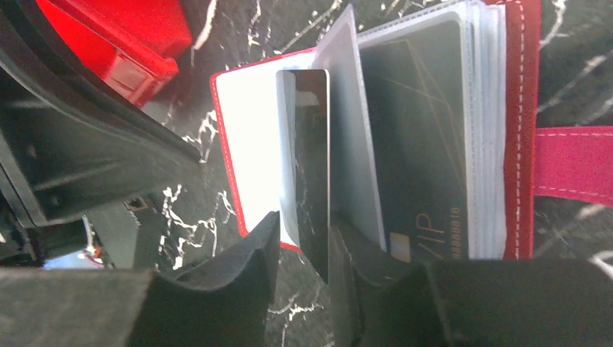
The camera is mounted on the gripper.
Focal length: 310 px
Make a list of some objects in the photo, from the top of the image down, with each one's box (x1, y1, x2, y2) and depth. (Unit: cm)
red card holder: [210, 0, 541, 259]; 9.0 cm
red box: [37, 0, 192, 107]; 16.6 cm
black VIP card: [361, 20, 468, 261]; 9.9 cm
black VIP card: [283, 69, 329, 281]; 12.3 cm

